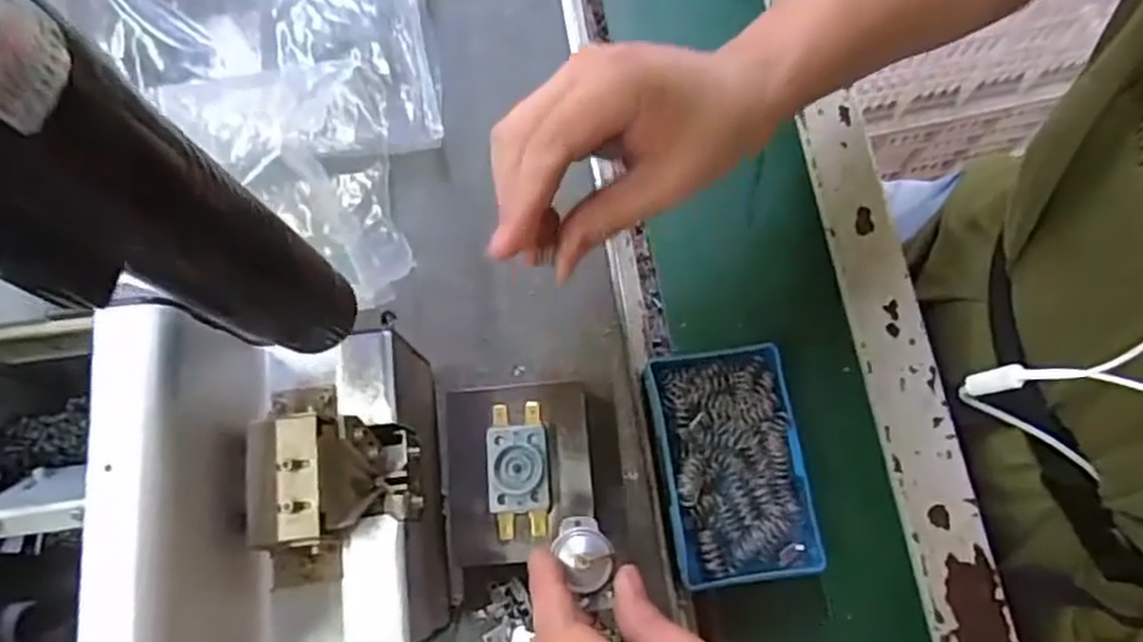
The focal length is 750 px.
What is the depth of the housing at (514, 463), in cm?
34.3
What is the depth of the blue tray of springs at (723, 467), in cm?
38.5
